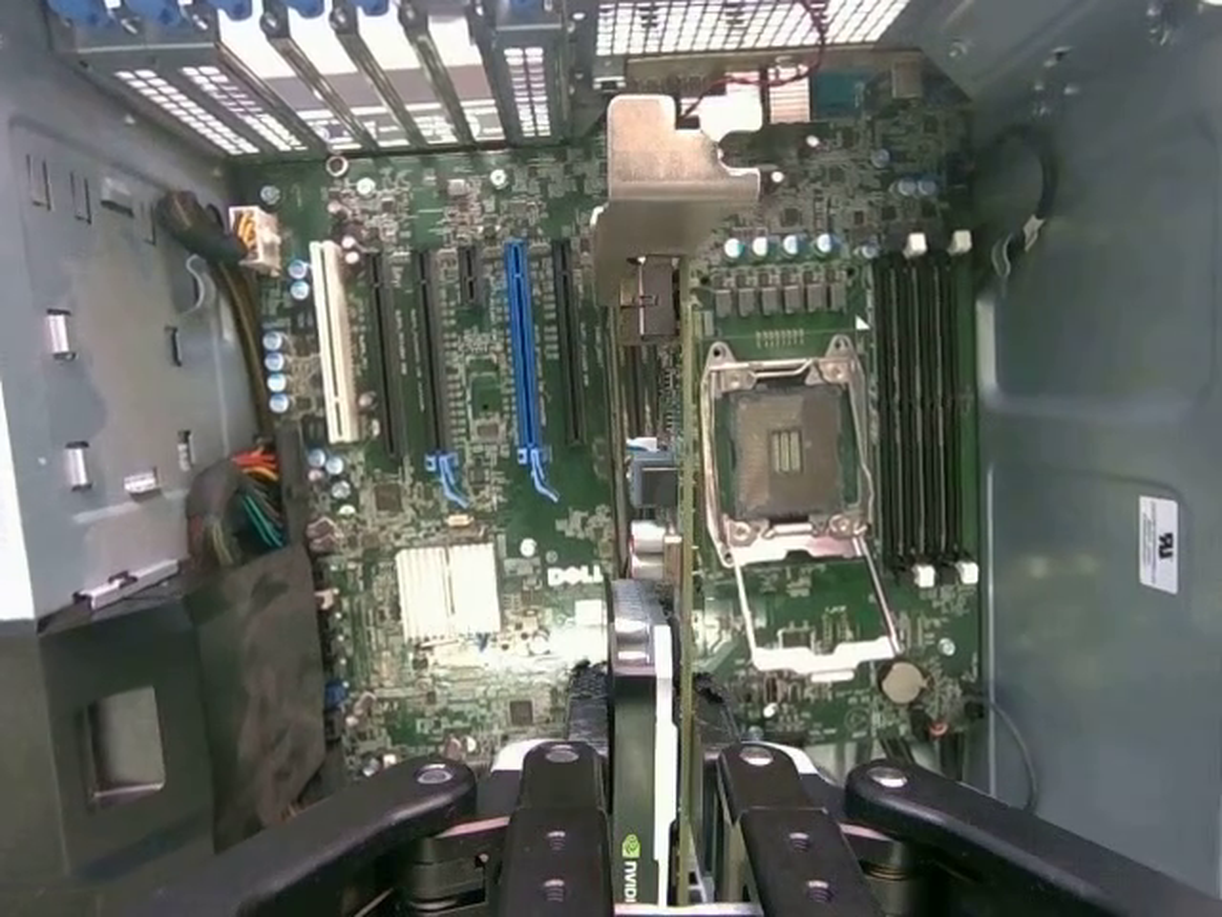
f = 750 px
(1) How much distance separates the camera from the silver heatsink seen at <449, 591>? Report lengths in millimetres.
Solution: 342 millimetres
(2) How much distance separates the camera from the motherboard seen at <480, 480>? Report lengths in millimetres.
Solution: 341 millimetres
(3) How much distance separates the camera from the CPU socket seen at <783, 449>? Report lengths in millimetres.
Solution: 345 millimetres
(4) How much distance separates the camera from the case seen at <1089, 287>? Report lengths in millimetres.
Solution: 267 millimetres
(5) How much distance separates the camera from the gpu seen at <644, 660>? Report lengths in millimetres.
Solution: 134 millimetres
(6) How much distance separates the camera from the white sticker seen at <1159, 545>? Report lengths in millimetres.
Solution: 241 millimetres
